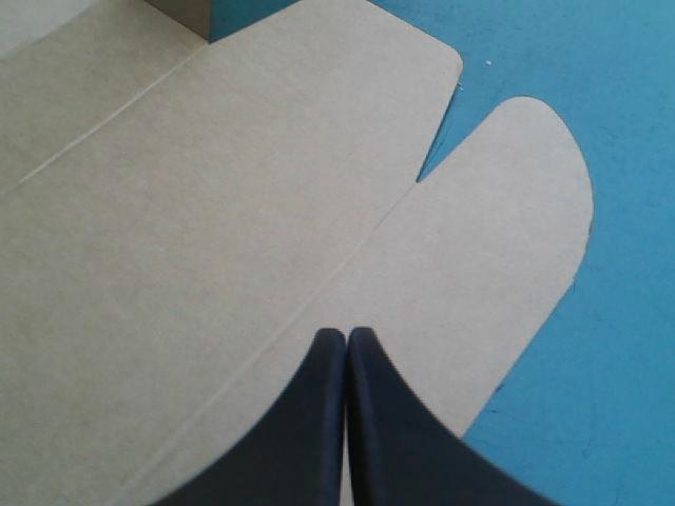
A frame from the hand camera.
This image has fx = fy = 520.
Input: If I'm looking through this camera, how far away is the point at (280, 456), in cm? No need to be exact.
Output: 7 cm.
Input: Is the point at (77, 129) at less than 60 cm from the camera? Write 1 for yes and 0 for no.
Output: 1
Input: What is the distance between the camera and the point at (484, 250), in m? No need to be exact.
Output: 0.29 m.
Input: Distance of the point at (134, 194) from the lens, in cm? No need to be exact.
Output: 30 cm.
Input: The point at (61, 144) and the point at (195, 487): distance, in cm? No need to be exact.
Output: 30 cm.
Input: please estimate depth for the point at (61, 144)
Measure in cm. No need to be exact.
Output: 32 cm.
